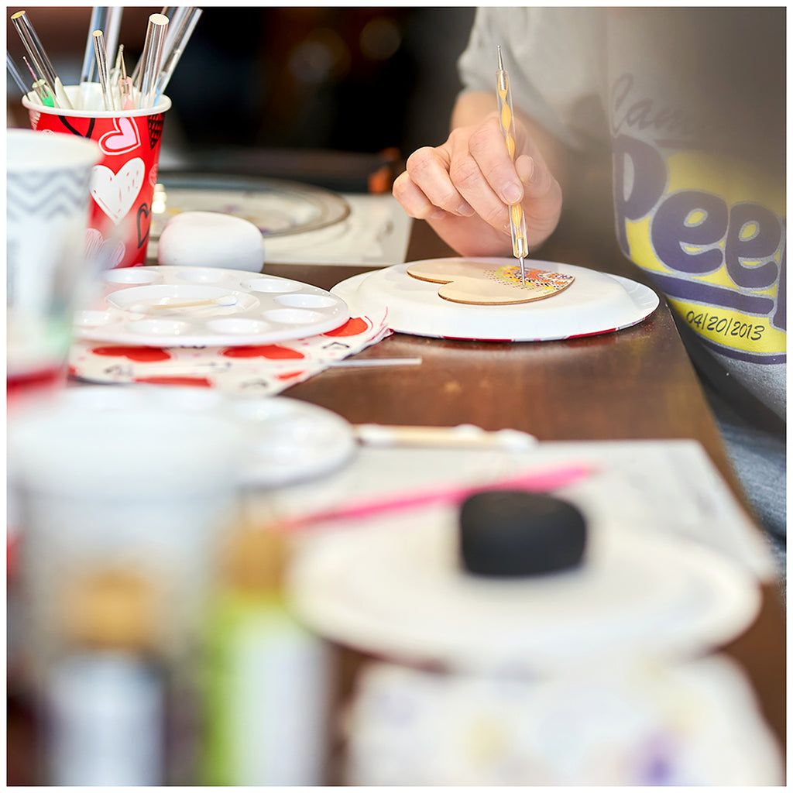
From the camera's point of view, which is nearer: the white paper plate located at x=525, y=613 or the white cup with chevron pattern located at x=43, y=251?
the white paper plate

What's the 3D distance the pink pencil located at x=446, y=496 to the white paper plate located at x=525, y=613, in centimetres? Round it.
11 centimetres

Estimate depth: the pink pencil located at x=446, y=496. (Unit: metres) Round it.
0.72 metres

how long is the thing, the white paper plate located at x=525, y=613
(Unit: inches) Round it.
8 inches

